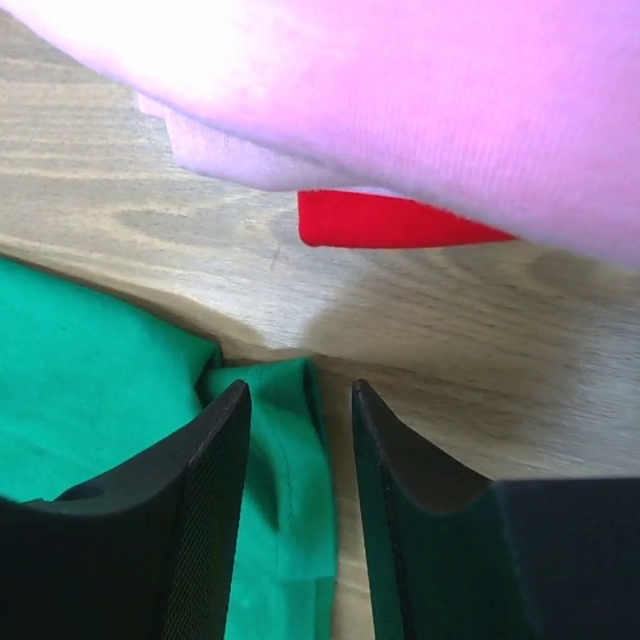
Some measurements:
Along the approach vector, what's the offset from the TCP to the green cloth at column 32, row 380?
About 35 mm.

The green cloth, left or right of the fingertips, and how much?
107 mm to the left.

